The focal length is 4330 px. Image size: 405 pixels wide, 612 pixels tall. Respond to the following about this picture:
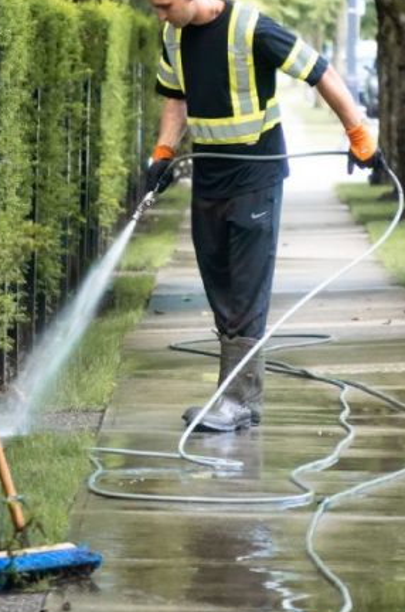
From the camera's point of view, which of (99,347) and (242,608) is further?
(99,347)

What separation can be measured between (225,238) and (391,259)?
18737 millimetres

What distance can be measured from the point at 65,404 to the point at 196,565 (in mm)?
7175

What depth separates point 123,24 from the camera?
4273cm

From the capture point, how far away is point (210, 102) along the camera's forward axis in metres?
19.9

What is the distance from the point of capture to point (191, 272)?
37.5 m

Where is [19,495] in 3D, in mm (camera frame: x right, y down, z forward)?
(-696, 717, 16443)

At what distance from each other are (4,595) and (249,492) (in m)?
3.57

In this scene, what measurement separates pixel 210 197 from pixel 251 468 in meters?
2.29

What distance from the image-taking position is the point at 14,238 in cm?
1954

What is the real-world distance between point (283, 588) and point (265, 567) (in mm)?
640

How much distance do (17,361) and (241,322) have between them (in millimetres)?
3353

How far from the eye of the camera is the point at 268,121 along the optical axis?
66.3 feet

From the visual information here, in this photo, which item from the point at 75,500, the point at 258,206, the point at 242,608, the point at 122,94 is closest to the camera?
the point at 242,608

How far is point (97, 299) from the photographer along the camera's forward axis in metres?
32.1

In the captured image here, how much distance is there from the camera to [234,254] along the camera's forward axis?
20.4 m

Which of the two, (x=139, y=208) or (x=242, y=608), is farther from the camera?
(x=139, y=208)

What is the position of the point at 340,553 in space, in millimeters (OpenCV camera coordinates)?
(478, 855, 15003)

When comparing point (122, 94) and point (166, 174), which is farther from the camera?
point (122, 94)

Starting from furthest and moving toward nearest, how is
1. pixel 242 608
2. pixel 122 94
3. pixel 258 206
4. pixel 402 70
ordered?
pixel 402 70
pixel 122 94
pixel 258 206
pixel 242 608

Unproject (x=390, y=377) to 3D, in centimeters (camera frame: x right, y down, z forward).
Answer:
(104, 40, 2408)

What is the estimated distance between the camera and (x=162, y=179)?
70.2 feet

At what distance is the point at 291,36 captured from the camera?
1968 centimetres
